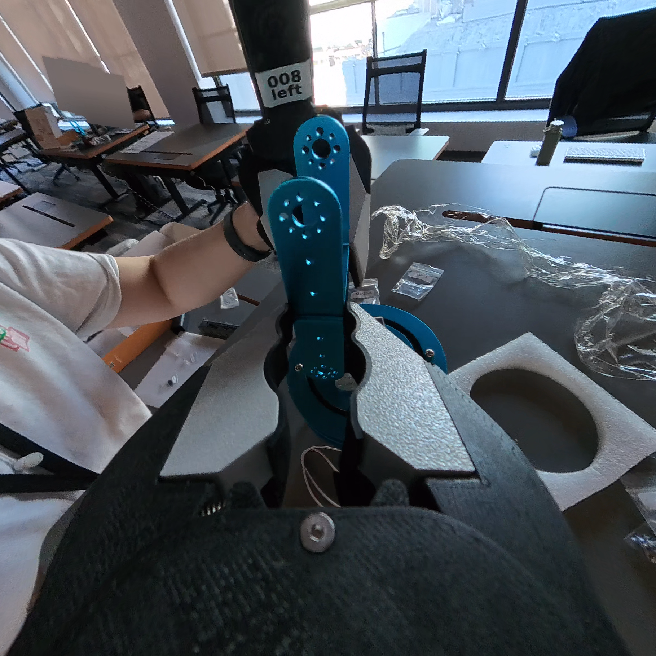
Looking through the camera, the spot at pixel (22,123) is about 3.7 meters away.
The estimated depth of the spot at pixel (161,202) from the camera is 3.5 meters.
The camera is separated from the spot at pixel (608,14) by 2.1 meters.
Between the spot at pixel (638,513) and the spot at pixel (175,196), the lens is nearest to the spot at pixel (638,513).
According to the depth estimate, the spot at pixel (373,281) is 0.4 meters from the camera.
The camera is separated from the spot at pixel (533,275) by 0.3 meters.
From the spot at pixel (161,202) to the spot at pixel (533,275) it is 4.2 meters.
